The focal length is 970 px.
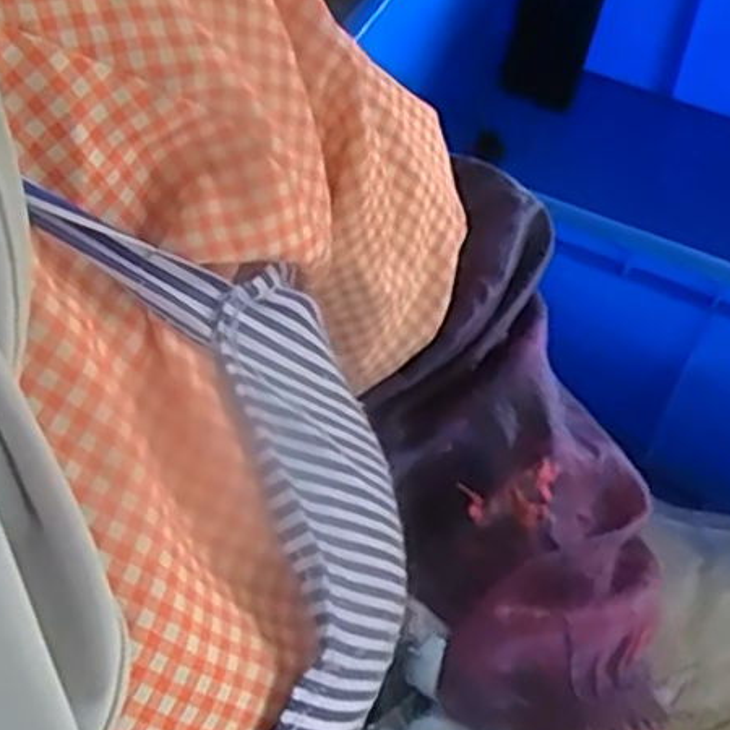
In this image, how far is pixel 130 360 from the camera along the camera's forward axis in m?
0.226

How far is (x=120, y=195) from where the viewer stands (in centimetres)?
22.5

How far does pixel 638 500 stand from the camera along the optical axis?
0.379 meters

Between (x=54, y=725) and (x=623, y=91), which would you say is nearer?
(x=54, y=725)

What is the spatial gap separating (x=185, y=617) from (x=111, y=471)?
0.117 ft

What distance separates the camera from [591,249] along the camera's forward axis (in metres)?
0.591

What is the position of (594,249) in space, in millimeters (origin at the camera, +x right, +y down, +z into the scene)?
(142, -71, 590)

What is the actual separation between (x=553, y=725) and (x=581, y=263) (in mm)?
339

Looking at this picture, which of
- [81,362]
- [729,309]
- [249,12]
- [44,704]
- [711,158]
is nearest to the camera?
[44,704]

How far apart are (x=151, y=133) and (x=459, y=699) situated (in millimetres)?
240

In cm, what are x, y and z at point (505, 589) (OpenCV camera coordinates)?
(5.0, 8.0, 34.7)

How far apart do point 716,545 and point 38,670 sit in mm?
515

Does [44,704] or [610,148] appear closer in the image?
[44,704]

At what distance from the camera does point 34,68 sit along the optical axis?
203 millimetres

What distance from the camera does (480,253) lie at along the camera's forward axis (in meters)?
0.380

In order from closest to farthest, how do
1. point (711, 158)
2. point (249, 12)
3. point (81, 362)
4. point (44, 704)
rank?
point (44, 704) → point (81, 362) → point (249, 12) → point (711, 158)

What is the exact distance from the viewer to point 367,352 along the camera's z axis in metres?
0.352

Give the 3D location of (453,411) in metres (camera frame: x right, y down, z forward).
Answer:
(0.034, 0.017, 0.366)

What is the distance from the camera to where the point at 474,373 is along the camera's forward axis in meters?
0.375

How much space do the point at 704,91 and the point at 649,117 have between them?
2.47 inches

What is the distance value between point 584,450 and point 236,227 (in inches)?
7.66

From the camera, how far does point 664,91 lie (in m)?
0.964

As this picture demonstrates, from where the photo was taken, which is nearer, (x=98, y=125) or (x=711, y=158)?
(x=98, y=125)
